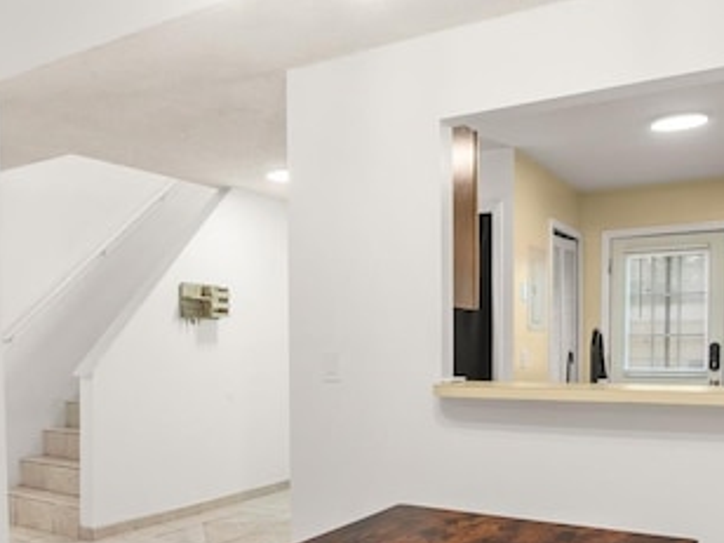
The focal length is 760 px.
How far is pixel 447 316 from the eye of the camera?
2923 mm

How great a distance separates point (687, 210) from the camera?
19.6 ft

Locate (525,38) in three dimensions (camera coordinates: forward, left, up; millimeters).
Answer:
(2774, -548, 788)

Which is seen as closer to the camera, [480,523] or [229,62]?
[480,523]

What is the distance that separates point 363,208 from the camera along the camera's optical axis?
3.05 meters

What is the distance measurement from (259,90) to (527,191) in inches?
87.3

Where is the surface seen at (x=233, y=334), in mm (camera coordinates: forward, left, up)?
(5511, 948, -470)

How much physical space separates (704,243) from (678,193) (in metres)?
0.42

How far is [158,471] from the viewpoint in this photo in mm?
4801

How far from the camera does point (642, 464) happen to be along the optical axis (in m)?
2.51

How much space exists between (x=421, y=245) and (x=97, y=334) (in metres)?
3.69

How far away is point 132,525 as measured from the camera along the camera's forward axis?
4.57 m

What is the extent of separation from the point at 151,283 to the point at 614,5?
10.8 feet

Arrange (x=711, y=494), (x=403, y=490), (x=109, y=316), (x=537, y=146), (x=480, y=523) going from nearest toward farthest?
(x=480, y=523) < (x=711, y=494) < (x=403, y=490) < (x=537, y=146) < (x=109, y=316)

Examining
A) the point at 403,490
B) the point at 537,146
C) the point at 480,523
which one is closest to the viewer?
the point at 480,523

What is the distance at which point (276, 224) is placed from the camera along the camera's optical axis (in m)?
6.03

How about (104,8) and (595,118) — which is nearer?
(104,8)

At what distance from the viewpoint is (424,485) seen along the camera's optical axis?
9.38 ft

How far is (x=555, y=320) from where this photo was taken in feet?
19.2

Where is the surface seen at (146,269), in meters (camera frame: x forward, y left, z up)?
(5.97, 1.72, 0.01)

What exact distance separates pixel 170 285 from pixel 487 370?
213 centimetres

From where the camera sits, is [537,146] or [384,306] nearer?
[384,306]

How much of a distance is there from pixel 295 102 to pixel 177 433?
2668 millimetres
